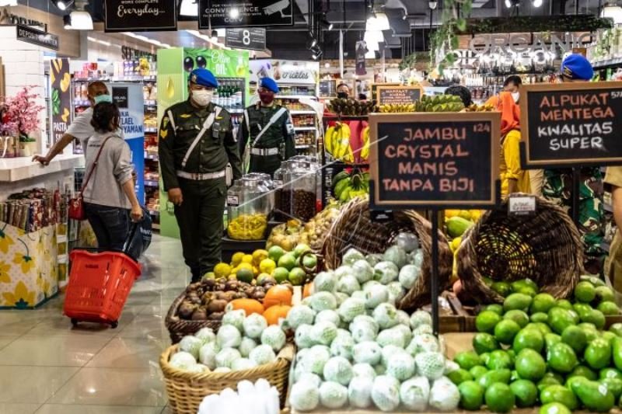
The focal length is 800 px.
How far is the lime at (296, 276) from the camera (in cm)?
388.3
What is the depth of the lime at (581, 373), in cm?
251.0
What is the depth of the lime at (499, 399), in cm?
237.3
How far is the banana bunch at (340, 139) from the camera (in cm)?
628.9
